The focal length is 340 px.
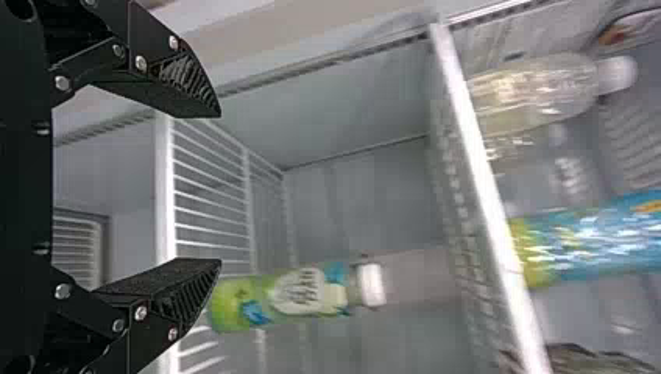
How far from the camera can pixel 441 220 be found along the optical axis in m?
0.588

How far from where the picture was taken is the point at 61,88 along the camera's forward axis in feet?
0.334

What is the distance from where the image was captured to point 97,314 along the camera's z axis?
0.104 metres

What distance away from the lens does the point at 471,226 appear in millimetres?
361

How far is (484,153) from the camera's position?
0.847 feet

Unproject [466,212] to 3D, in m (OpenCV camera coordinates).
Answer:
(0.142, 0.030, 0.367)

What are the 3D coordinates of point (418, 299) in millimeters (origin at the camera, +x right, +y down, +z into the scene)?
(137, 189, 558)

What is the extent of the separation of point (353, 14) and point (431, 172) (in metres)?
0.365

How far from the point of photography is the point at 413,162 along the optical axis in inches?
24.46

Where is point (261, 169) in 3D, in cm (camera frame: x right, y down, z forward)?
(-12.7, -2.8, 57.6)

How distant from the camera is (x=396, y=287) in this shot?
1.876 ft

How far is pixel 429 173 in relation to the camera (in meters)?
0.611

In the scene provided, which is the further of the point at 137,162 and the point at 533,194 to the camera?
the point at 533,194

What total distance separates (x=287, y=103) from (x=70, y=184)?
0.421 meters

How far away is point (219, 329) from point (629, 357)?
14.56 inches

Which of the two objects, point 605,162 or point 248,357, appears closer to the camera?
point 248,357

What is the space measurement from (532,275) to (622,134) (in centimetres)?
40.3

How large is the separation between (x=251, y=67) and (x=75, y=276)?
2.093 feet

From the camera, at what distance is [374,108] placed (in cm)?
47.5

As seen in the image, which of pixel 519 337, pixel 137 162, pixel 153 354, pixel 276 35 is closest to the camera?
pixel 153 354

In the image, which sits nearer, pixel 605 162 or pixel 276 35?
pixel 276 35

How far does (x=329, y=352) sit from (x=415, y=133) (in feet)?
1.345

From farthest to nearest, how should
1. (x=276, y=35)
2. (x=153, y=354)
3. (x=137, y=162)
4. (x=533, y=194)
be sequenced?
(x=533, y=194) → (x=137, y=162) → (x=276, y=35) → (x=153, y=354)
